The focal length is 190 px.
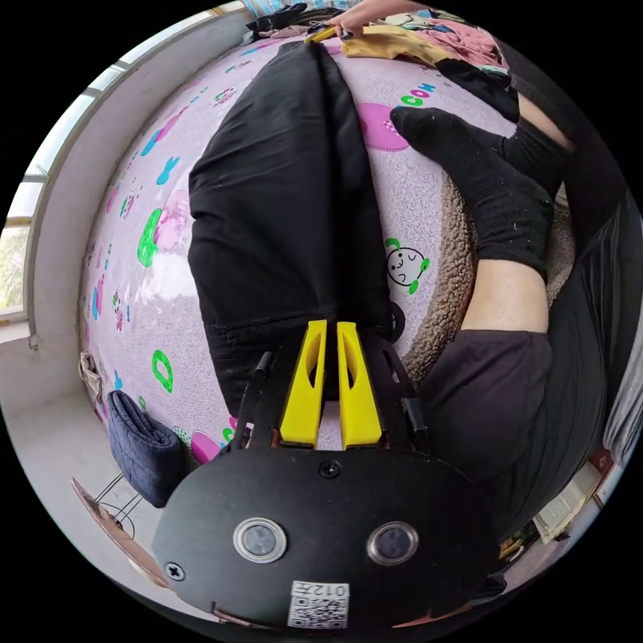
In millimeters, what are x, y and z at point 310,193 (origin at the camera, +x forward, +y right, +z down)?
(175, -16, -144)

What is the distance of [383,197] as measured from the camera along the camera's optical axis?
0.202m

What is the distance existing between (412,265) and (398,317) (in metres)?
0.066

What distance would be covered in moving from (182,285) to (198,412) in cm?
24.7

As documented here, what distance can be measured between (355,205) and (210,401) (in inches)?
15.01

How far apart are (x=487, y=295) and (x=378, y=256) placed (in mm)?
125

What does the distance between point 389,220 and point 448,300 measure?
0.122 m

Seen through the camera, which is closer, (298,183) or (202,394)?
(298,183)

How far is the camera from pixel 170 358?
30.5 centimetres

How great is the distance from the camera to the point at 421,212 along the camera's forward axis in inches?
7.63

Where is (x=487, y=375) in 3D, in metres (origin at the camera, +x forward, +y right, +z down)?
(0.107, 0.123, 0.037)

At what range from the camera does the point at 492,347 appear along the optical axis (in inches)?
4.52

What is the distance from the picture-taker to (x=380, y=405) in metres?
0.072

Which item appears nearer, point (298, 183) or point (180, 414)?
point (298, 183)

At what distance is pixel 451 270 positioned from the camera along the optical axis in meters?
0.159

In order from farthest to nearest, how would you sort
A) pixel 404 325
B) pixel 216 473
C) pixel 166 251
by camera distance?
pixel 166 251
pixel 404 325
pixel 216 473

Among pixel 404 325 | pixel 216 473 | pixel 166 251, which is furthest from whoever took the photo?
pixel 166 251

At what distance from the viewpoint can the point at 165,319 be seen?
29.8 centimetres

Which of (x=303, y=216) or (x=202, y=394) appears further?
(x=202, y=394)

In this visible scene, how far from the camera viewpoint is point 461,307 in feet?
0.543

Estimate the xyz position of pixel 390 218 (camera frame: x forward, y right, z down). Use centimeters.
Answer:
(20.4, 8.1, -13.5)

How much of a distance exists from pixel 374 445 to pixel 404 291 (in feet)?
0.631

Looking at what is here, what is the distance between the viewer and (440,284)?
0.167 meters
